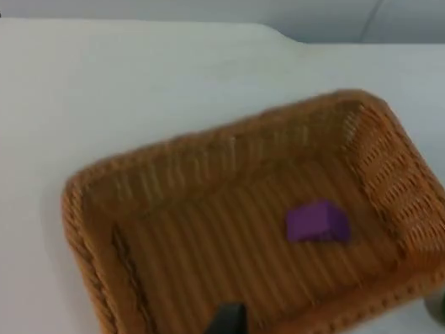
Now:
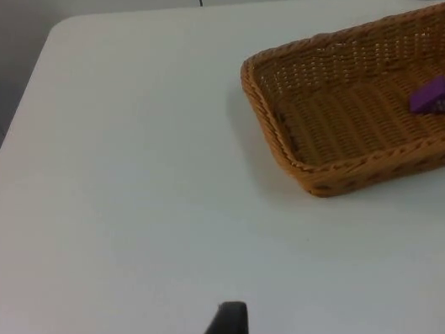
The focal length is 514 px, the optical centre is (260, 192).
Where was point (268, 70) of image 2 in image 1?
[105, 188]
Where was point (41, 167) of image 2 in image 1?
out of view
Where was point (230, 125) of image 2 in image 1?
[48, 253]
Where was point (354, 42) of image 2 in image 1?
[223, 144]
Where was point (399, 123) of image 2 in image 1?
[275, 255]
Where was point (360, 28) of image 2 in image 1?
[231, 129]
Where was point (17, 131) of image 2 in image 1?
out of view
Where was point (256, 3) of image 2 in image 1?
[84, 23]
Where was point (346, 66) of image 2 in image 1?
[210, 171]
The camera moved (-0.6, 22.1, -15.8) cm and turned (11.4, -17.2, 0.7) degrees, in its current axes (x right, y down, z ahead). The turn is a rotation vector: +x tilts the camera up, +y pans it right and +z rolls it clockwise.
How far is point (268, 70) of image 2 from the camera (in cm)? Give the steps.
Same point in image 1: (105, 188)
Lens distortion: small
With the camera's turn undone = (105, 188) rotated by (-11.4, 17.2, -0.7) degrees = (264, 291)
Parallax in y = 291 - 70 = 221 px
Pixels from centre = 291 - 192 = 99 px
Depth = (focal length * move down - pixels from centre * move ahead) / parallax = (514 * 22.1 - 99 * (-15.8)) / 221 = (11359.4 - (-1564.2)) / 221 = 12923.6 / 221 = 58.5 cm
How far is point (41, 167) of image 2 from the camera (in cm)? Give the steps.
Same point in image 1: out of view, so can't triangulate
Estimated depth ~ 59.0 cm
